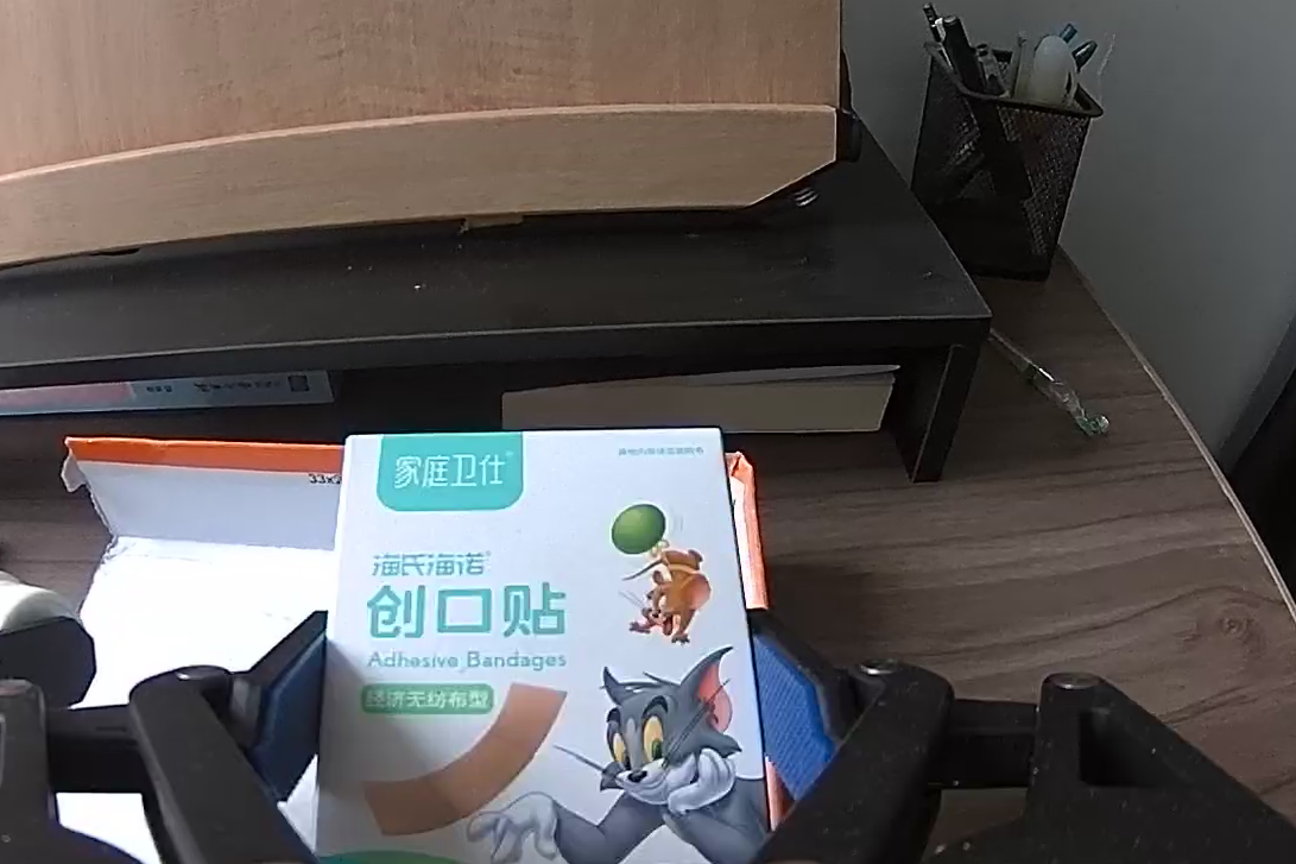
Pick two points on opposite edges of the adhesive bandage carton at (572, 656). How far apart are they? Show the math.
True span ≈ 6.1 cm
Edge pixels: (327, 651), (751, 660)
Span in the image = √((751 − 327)² + (660 − 651)²) = 424 px
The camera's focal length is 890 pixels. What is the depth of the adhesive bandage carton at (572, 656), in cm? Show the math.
Distance = focal length × true span / span in the image = 890 × 6.1 / 424 = 12.8 cm
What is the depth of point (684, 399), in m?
0.311
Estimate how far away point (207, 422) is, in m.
0.353
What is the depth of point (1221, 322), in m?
0.514
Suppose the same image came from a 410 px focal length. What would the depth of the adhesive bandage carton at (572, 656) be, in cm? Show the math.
Distance = focal length × true span / span in the image = 410 × 6.1 / 424 = 5.9 cm
